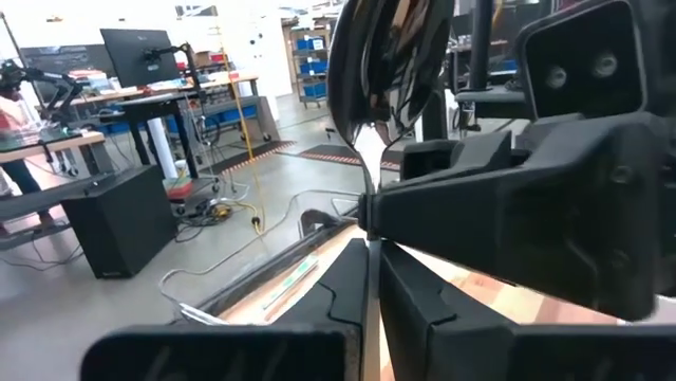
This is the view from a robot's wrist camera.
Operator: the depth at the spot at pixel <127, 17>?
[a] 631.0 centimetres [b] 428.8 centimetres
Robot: b
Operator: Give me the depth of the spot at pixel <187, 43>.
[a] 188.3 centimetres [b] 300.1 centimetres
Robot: b
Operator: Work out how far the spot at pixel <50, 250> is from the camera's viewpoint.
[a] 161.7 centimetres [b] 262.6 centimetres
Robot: b
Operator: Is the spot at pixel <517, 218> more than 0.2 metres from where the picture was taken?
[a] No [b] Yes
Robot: a
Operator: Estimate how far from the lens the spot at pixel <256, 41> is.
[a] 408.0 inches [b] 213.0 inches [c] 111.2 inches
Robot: b
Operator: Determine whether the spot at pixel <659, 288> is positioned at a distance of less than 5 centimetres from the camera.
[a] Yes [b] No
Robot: b
